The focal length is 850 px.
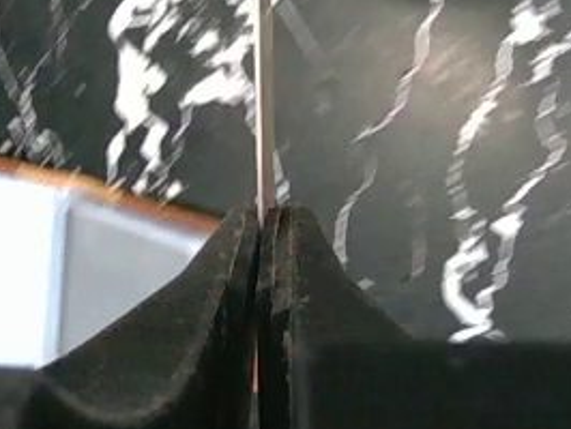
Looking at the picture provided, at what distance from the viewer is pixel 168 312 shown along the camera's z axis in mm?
97

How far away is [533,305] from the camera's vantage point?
0.299 metres

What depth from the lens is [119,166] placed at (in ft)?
1.062

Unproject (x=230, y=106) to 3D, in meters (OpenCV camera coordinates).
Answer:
(-0.019, -0.039, 0.300)

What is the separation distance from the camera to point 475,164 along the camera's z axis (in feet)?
0.927

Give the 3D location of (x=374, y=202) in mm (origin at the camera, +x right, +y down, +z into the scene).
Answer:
(32, -5, 299)

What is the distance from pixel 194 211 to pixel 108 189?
0.035 m

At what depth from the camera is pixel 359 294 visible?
101 millimetres

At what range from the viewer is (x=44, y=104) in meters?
0.322

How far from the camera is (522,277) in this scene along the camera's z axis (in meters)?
0.295

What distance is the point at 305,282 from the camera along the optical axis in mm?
105

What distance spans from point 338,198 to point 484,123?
0.194 ft

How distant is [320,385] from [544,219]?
0.844 ft

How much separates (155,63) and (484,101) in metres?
0.116

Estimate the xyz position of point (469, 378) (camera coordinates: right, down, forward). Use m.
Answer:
(0.007, 0.007, 0.035)

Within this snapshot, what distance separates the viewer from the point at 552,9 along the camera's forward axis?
25.4cm

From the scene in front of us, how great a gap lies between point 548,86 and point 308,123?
8.2cm
